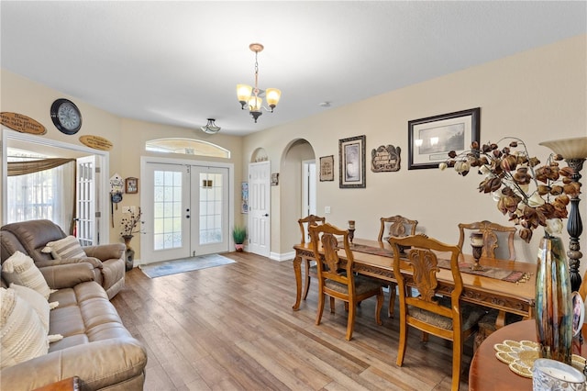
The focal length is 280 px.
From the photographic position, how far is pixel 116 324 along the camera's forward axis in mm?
2055

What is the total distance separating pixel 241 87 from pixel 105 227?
3767mm

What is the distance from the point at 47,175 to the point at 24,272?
322 centimetres

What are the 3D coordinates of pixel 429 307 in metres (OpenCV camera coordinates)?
(1.01, 0.82, 2.11)

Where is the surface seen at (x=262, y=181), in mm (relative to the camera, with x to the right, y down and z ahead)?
(-663, -307, 6141)

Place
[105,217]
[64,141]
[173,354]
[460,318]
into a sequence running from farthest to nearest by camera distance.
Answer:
[105,217] → [64,141] → [173,354] → [460,318]

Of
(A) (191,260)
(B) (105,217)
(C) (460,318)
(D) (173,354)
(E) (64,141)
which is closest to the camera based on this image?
(C) (460,318)

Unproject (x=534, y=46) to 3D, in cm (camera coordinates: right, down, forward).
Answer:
(225, -140, 266)

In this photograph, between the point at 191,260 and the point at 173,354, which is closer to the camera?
the point at 173,354

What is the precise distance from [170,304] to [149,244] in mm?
2344

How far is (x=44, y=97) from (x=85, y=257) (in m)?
2.10

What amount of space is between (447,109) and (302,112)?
226cm

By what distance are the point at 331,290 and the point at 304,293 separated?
84 cm

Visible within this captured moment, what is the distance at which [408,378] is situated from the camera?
2098mm

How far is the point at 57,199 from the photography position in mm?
4887

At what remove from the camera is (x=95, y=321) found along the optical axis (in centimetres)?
207

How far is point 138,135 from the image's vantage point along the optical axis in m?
5.31

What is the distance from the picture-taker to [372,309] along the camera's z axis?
11.0 feet

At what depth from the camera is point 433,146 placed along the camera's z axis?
3.44m

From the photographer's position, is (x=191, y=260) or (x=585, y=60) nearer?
(x=585, y=60)

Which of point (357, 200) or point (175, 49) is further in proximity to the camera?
point (357, 200)

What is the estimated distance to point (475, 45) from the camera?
104 inches

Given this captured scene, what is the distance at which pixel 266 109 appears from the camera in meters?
4.46
